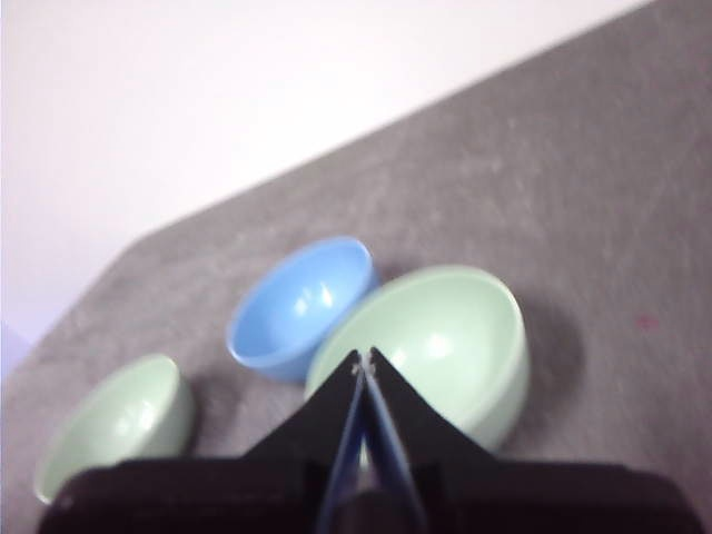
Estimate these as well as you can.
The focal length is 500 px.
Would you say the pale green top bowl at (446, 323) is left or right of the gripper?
right
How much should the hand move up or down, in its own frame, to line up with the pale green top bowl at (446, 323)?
down by 8.9 centimetres
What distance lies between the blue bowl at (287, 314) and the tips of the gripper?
33.6 centimetres
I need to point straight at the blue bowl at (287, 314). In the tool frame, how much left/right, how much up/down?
left by 7.0 centimetres and down by 13.7 centimetres
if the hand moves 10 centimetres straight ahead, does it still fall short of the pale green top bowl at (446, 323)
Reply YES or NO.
YES
